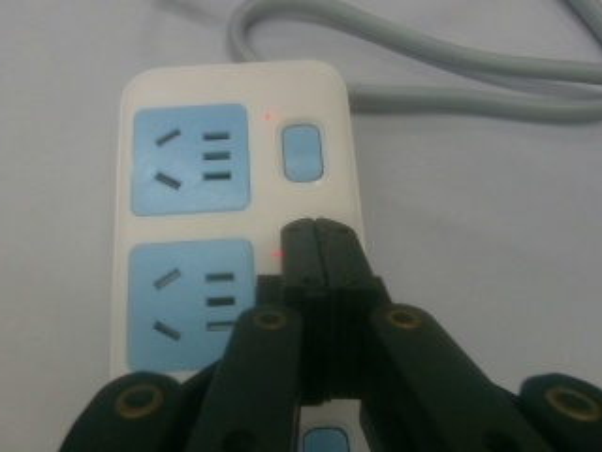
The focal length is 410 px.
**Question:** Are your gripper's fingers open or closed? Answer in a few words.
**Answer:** Closed together

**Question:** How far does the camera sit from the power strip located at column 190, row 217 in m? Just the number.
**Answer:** 0.113

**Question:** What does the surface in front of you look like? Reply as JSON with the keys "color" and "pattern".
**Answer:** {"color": "light grey", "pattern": "plain"}

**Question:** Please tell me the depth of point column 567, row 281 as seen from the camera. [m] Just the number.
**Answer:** 0.147

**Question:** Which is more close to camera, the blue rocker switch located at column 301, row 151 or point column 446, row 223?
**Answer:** blue rocker switch located at column 301, row 151

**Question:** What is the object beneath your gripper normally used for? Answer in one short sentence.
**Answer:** It is used to supply electricity to several plugged-in devices.

